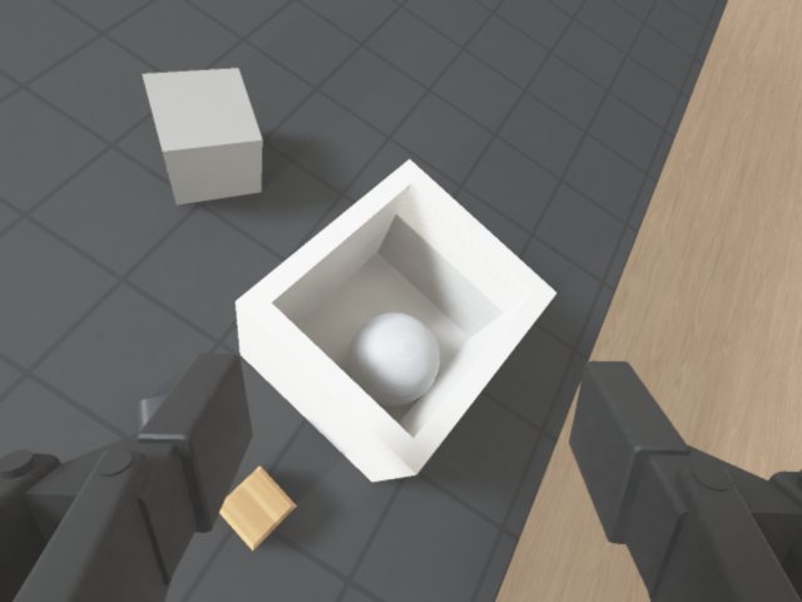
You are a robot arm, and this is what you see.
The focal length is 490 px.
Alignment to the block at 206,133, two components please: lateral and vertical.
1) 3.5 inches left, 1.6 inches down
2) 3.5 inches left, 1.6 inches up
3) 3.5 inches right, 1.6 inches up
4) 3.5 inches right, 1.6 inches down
2

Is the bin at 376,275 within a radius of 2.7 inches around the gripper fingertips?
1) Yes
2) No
2

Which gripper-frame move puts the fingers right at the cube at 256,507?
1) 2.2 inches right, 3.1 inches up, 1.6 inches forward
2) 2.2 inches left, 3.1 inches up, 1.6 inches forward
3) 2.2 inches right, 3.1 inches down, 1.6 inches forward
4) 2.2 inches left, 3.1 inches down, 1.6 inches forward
4

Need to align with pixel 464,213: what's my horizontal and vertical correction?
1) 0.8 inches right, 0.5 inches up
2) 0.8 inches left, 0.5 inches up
1

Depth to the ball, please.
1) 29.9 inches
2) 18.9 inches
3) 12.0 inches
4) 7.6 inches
4

